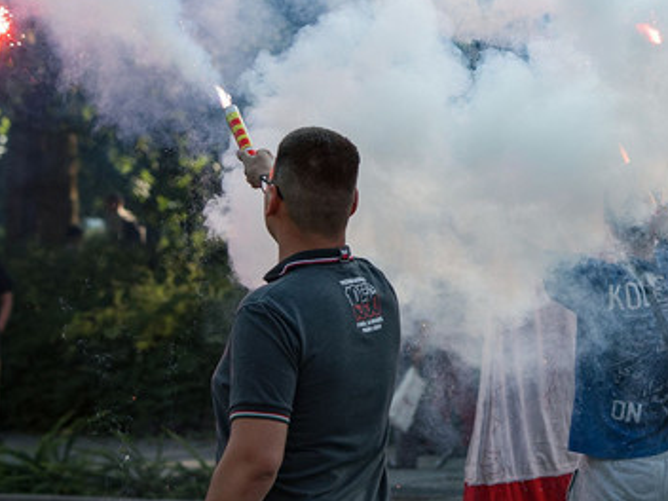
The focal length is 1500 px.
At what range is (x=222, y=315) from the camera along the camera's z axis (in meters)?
12.6

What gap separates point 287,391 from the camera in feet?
11.1

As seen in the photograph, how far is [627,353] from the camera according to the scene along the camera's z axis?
501 centimetres

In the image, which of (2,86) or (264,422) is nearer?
(264,422)

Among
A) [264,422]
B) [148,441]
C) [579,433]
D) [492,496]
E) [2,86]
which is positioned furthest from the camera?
[148,441]

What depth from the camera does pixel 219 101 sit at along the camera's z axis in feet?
18.8

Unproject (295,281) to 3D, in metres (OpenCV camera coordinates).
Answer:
(-0.09, 0.07, 3.54)

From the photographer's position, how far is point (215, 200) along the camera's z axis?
569 centimetres

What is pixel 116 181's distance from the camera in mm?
21569

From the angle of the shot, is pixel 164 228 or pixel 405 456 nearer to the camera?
pixel 405 456

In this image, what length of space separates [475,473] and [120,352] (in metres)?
10.0

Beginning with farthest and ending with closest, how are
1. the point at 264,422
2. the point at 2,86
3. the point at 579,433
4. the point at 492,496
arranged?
1. the point at 2,86
2. the point at 492,496
3. the point at 579,433
4. the point at 264,422

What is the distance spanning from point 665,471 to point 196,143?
2.44 m

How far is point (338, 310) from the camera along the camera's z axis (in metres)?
3.54

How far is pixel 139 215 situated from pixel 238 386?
13801mm

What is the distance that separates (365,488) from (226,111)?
182 cm

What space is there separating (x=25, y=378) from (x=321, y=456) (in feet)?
43.3

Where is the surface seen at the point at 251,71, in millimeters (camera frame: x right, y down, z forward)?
(-313, -683, 5759)

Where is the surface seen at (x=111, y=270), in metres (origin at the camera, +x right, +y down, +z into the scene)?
(-2.38, 0.22, 16.26)

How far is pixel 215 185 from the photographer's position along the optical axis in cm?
582

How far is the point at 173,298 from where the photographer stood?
15.5 meters

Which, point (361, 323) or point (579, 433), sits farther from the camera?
point (579, 433)

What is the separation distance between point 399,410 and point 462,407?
0.78 metres
